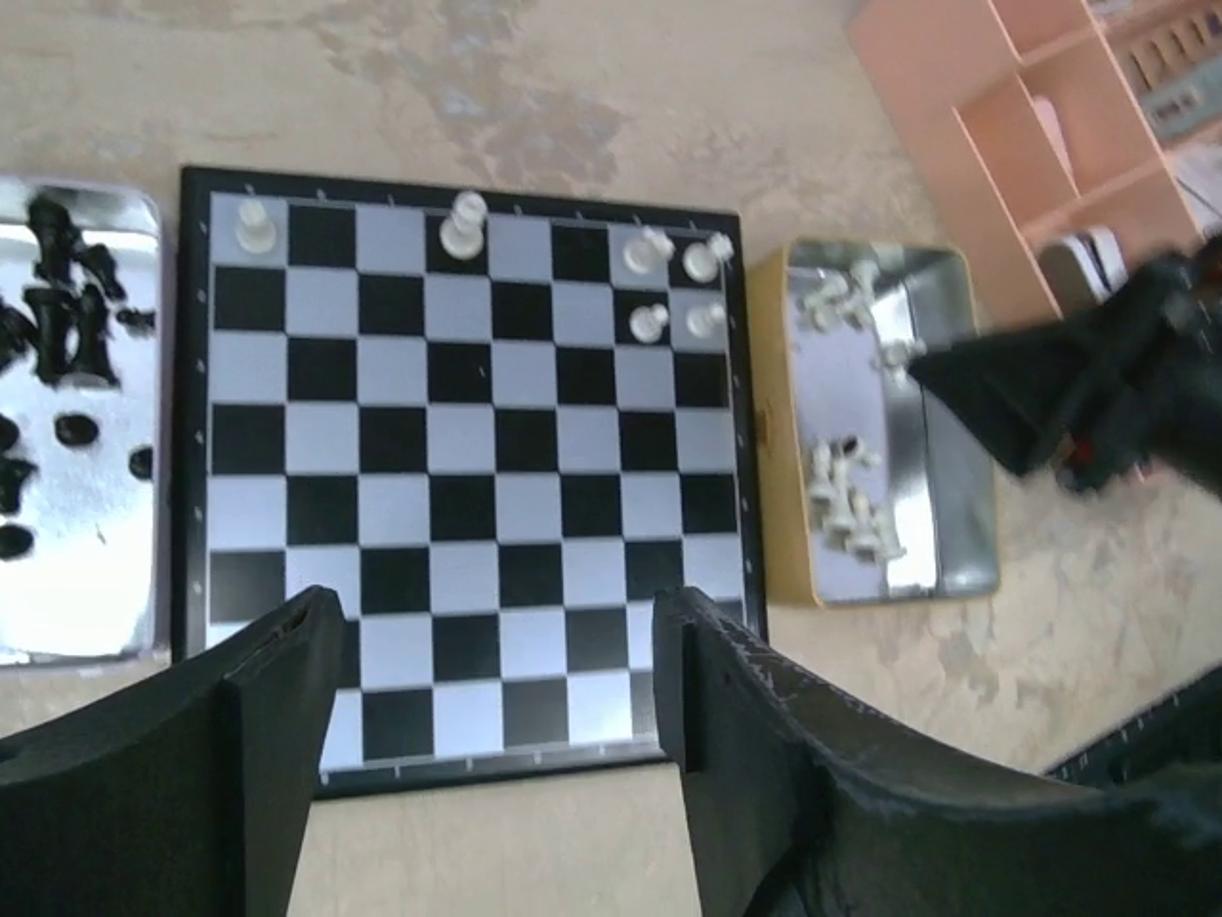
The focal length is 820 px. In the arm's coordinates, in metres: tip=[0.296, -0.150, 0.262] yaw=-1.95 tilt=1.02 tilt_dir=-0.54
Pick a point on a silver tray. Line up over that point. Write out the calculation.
Silver tray: at (58, 606)
Where the gripper would land: (396, 606)
Error right in the picture ≈ -0.141 m
Error up in the picture ≈ -0.001 m
Picture right, in the arm's axes = (cos(yaw), sin(yaw)) = (cos(-1.95), sin(-1.95)) = (-0.370, -0.929)
Picture up, in the arm's axes = (-sin(yaw), cos(yaw)) = (0.929, -0.370)
Move = error right × picture right + error up × picture up = -0.141 × (-0.370, -0.929) + (-0.001) × (0.929, -0.370) = (0.051, 0.131) m
New position = tip + move = (0.296, -0.150) + (0.051, 0.131) = (0.347, -0.019) m
Length of the move = √(0.051² + 0.131²) = 0.141 m
Lined up before moving (within 0.02 m)? 0.141 ≥ 0.02, so no
